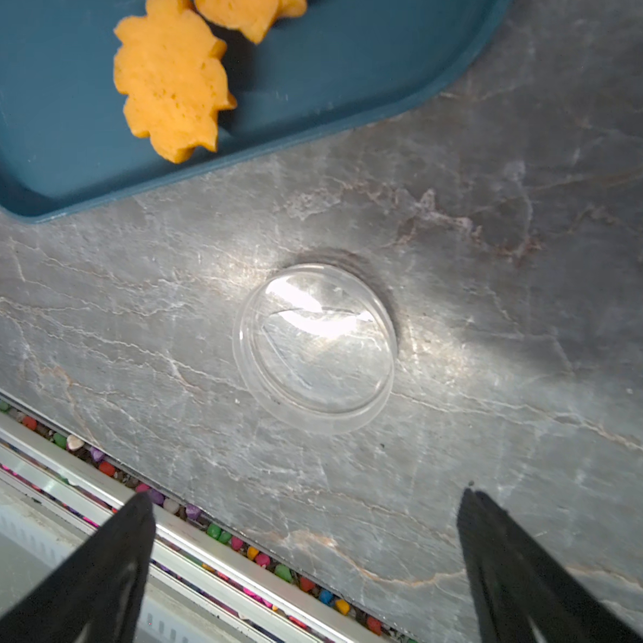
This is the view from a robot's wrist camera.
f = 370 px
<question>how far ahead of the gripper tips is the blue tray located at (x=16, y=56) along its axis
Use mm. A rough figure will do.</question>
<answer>Around 110 mm.</answer>
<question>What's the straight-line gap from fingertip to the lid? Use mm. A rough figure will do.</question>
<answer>Around 66 mm.</answer>
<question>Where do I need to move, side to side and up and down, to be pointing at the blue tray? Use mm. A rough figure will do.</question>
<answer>Left by 119 mm; up by 107 mm.</answer>
